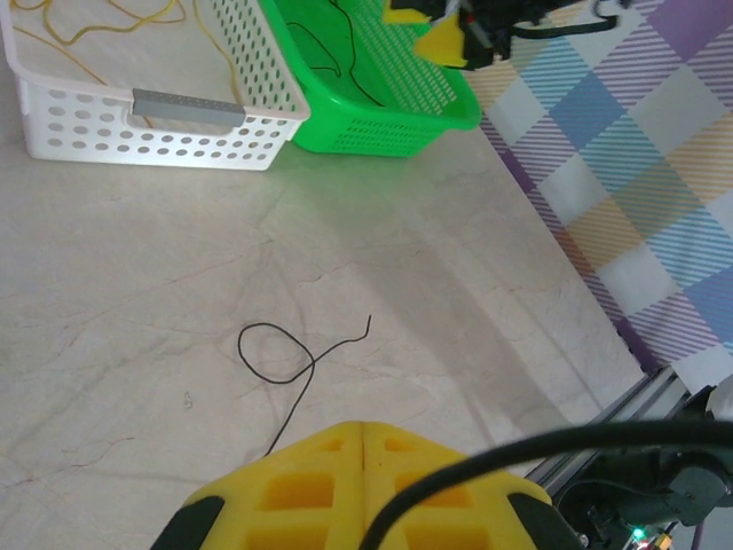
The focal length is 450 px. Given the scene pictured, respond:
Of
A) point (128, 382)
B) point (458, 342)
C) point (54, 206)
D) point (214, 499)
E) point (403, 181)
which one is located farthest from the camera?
point (403, 181)

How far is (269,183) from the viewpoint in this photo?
435mm

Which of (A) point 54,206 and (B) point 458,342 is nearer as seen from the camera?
(A) point 54,206

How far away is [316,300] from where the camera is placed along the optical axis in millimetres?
393

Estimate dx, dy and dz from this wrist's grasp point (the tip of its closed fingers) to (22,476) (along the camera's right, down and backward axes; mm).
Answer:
(-178, 70, -141)

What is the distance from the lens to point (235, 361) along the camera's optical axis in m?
0.326

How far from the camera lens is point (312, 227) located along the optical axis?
43.6cm

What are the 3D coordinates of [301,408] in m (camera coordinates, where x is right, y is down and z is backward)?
(-0.043, 0.098, -0.334)

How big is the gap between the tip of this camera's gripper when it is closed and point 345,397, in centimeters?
27.3

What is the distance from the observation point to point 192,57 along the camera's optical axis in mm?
465

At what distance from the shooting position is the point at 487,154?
722 millimetres

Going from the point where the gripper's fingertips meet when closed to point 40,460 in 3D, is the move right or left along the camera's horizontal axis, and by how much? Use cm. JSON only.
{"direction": "left", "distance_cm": 17.4}

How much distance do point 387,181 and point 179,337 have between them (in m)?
0.317

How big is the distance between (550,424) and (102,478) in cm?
40.9

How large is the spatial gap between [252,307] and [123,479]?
14.6cm

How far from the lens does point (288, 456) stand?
7.5 cm

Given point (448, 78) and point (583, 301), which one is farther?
point (583, 301)

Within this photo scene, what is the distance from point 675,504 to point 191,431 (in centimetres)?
39.2

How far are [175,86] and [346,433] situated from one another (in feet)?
1.466

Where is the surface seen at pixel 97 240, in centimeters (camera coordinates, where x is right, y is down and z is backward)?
(-18.8, -2.6, -32.0)

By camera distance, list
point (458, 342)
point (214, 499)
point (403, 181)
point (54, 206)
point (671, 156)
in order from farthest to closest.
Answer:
1. point (671, 156)
2. point (403, 181)
3. point (458, 342)
4. point (54, 206)
5. point (214, 499)

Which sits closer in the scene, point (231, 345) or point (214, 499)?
point (214, 499)

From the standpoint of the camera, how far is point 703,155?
607 mm

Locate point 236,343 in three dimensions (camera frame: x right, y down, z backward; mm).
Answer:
(-92, 50, -334)

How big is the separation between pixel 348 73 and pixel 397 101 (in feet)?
0.252

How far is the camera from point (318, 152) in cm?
49.9

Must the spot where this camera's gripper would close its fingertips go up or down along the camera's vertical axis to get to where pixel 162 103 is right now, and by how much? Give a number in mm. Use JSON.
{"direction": "up", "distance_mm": 153}
